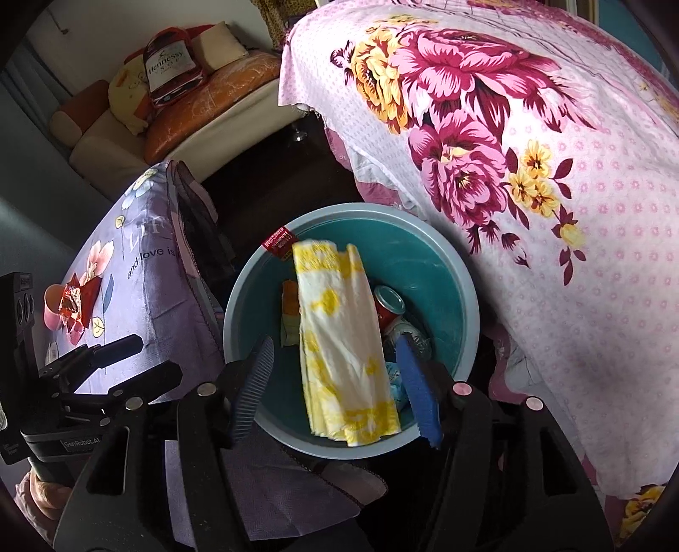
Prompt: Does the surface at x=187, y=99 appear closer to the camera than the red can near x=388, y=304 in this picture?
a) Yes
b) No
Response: b

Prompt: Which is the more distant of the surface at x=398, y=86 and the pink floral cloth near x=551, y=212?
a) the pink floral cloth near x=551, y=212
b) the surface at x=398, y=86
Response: b

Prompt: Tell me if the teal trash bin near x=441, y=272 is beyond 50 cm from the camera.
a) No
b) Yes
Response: a

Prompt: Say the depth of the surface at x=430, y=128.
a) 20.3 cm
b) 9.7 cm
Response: a

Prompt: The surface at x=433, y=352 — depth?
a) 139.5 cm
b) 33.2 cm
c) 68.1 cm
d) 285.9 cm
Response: b

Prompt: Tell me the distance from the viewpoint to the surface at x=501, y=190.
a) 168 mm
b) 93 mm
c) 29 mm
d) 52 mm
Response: a

